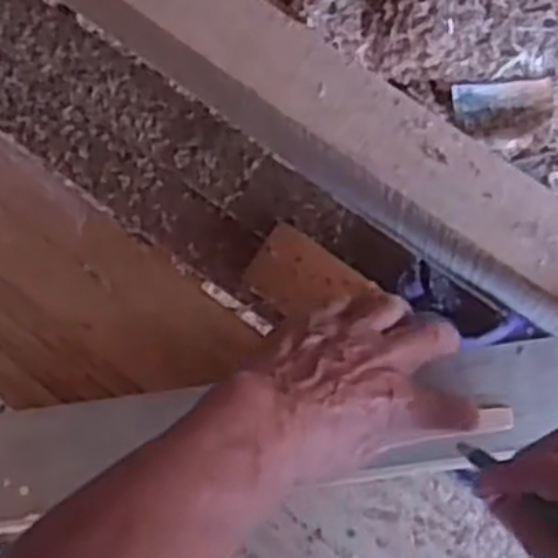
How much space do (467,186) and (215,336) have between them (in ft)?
0.651

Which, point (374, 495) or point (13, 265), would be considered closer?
point (374, 495)

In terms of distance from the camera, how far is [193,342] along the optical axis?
63.6 centimetres

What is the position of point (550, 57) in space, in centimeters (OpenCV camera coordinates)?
(29.1, -23.8, 98.4)

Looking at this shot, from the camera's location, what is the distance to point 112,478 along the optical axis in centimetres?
37.0

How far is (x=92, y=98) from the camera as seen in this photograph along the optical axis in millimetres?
793

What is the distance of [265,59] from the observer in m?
0.666

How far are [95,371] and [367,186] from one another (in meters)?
0.228

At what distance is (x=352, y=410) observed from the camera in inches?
19.22

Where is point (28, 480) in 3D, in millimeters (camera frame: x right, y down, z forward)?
(-155, 124, 595)

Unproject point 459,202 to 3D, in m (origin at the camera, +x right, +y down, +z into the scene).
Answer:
(0.121, -0.051, 0.620)

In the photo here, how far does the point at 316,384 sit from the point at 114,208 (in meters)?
0.349

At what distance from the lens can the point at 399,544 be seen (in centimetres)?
58.9

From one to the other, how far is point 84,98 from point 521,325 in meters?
0.404

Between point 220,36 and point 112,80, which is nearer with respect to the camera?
point 220,36

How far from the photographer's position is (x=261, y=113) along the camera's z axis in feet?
2.254

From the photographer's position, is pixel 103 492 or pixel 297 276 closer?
pixel 103 492

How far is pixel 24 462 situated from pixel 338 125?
302mm

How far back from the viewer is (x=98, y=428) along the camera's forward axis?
1.967 feet

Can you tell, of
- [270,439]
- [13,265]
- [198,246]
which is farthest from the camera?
[198,246]

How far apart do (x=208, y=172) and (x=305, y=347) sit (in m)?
0.296

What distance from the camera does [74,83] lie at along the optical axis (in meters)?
0.796

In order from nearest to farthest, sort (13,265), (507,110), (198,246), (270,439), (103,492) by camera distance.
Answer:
(103,492)
(270,439)
(13,265)
(198,246)
(507,110)
